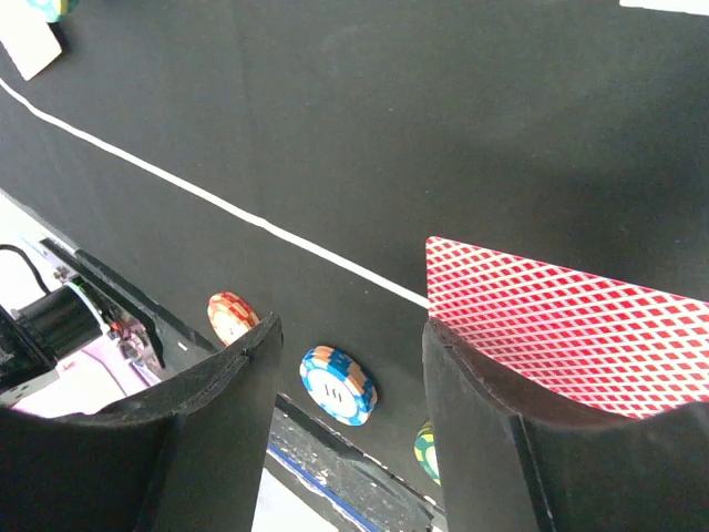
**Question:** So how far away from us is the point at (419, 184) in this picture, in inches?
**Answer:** 5.0 inches

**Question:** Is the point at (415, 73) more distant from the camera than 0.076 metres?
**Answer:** yes

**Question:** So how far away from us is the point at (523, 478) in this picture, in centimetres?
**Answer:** 6.1 centimetres

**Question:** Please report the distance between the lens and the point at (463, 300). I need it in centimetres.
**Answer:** 14.0 centimetres

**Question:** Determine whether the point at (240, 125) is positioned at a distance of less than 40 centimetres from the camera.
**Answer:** yes

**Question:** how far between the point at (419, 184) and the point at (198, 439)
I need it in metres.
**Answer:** 0.089 metres

